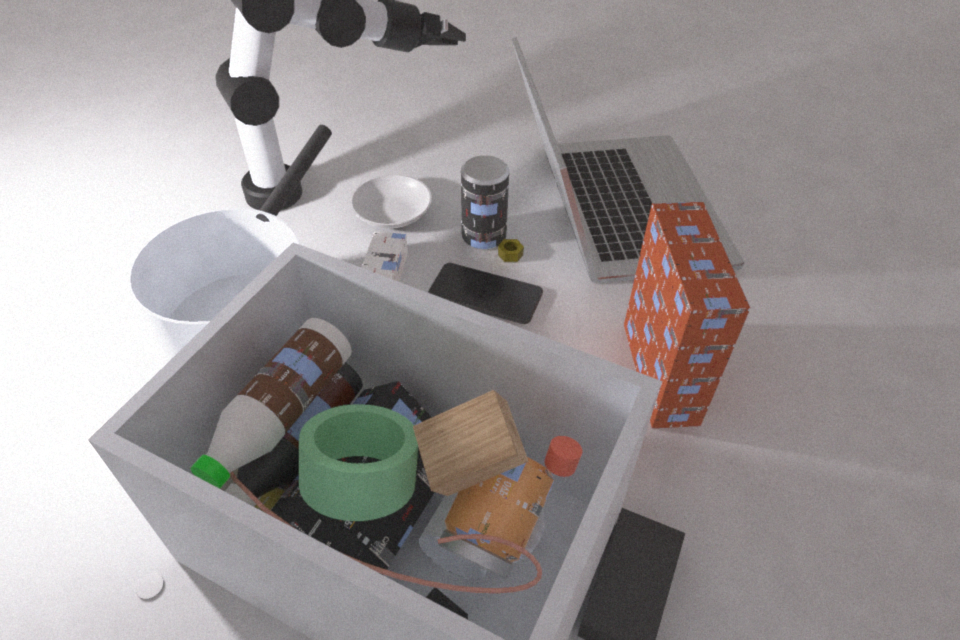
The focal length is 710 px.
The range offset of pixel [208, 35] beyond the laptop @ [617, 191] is 36.5 cm.
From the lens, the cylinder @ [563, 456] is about 60.8 cm away.
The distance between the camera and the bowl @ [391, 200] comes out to 109.5 cm.
